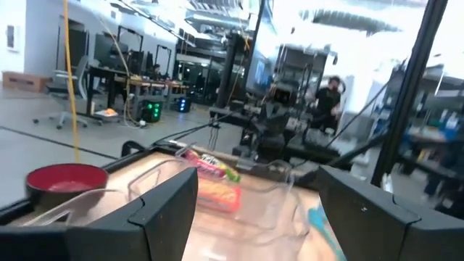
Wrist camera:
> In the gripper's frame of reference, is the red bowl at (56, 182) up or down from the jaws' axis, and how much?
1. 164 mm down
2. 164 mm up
1. 164 mm down
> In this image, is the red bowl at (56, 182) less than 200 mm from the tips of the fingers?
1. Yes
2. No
2. No
